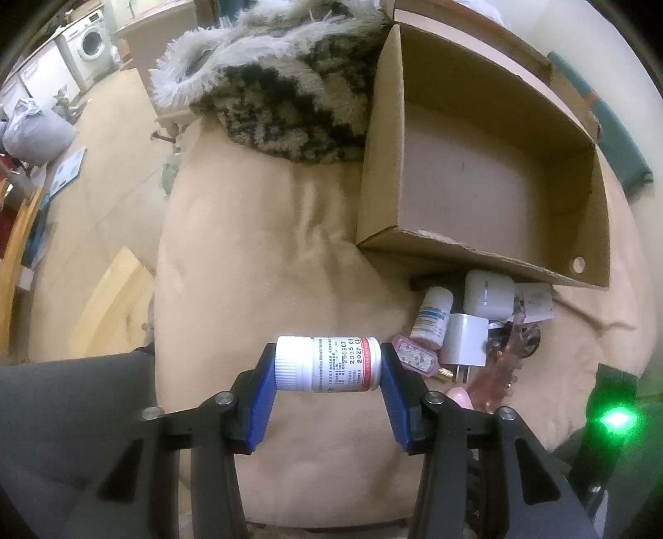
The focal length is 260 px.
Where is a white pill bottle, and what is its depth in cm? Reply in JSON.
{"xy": [309, 363], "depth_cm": 10.3}
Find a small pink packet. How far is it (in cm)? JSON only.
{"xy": [419, 360], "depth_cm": 17.9}
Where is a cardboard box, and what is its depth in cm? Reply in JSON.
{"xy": [480, 171], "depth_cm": 22.9}
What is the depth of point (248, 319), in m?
0.18
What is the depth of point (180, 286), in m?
0.19
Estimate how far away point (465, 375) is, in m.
0.19
